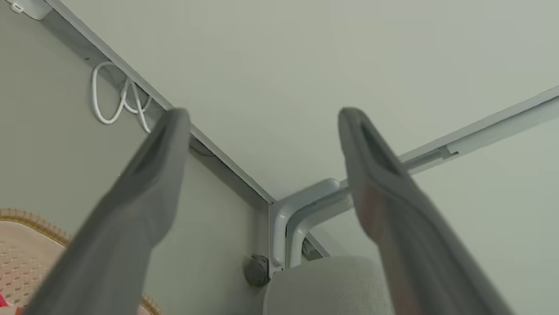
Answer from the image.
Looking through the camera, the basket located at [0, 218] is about 0.392 metres away.
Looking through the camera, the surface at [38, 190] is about 0.602 metres away.
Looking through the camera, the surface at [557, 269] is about 1.158 metres away.
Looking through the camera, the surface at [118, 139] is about 0.769 metres away.
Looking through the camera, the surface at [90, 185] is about 0.682 metres away.
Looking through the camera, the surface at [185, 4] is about 0.659 metres away.
